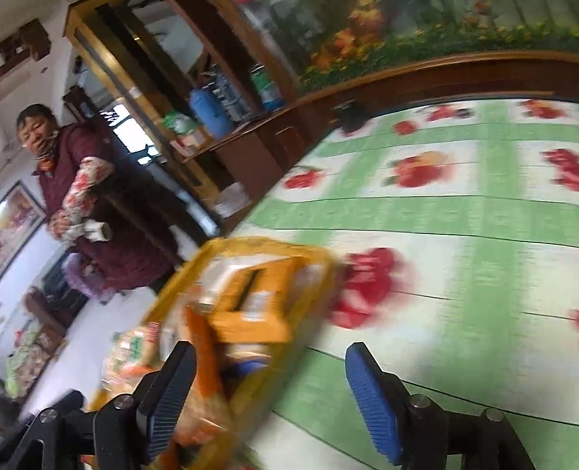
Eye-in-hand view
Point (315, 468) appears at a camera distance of 13 centimeters.
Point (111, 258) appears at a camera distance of 92 centimeters.
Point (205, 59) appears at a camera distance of 159 centimeters.
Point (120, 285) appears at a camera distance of 103 centimeters.
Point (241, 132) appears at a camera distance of 143 centimeters.
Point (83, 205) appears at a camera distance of 71 centimeters.
